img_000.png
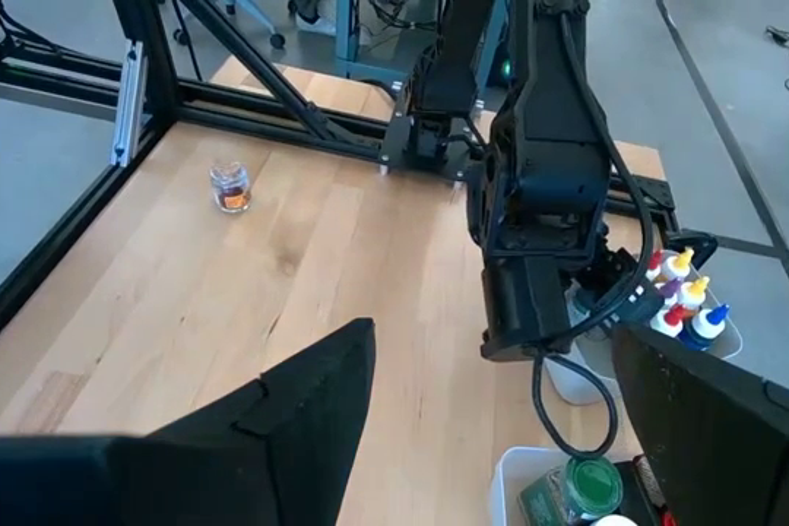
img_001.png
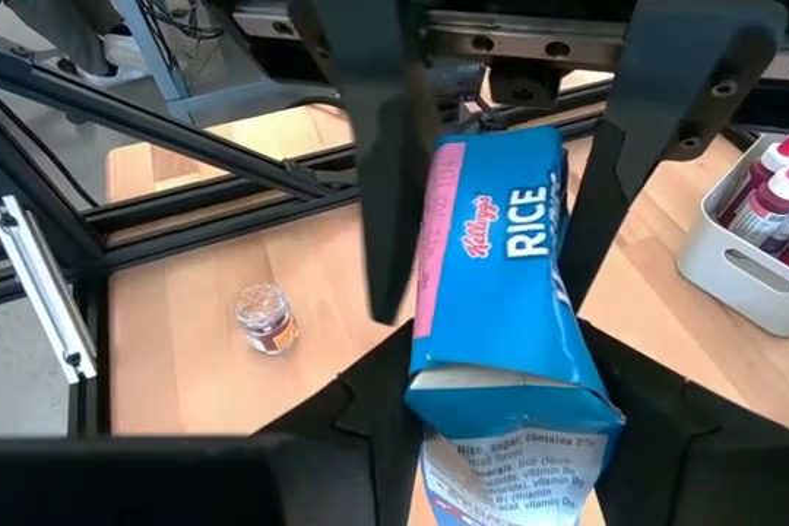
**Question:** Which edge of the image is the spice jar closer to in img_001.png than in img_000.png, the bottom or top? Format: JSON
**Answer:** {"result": "bottom"}

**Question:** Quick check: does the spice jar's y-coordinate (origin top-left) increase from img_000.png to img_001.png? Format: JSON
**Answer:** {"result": "yes"}

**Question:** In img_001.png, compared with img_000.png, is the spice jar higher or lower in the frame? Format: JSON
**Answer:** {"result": "lower"}

